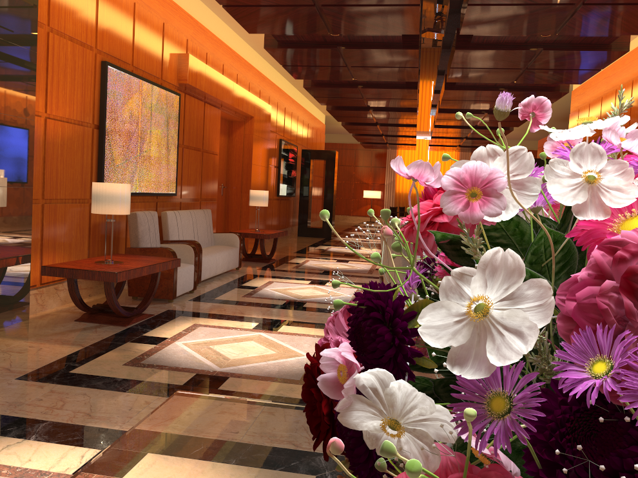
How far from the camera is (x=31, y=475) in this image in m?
2.49

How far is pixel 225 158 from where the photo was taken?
37.4 feet

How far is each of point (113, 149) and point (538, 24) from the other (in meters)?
4.96

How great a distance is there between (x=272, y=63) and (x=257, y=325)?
8935mm

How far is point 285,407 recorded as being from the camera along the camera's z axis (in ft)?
4.66

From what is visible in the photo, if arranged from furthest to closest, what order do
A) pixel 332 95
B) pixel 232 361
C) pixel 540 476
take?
pixel 332 95, pixel 232 361, pixel 540 476

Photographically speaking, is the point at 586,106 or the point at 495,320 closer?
the point at 495,320

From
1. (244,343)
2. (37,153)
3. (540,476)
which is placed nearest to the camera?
(540,476)

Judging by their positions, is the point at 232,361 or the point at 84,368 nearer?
the point at 84,368

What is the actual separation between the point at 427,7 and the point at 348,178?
62.6ft

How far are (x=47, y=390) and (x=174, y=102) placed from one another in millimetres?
5215

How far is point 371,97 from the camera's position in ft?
38.0

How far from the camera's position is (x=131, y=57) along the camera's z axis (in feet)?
22.0

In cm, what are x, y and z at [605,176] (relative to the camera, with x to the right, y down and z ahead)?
(22, -5, 43)

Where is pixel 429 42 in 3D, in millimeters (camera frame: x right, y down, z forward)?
(2049, -3639, 10479)

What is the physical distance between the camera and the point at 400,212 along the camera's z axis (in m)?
22.8

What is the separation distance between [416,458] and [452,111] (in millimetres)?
13502

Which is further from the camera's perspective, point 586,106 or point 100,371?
point 586,106

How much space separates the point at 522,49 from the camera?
7424 mm

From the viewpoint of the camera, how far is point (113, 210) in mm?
5054

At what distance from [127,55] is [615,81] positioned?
865 cm

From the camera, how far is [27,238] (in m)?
5.06

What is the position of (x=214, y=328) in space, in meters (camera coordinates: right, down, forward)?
(-0.94, 0.81, 5.20)
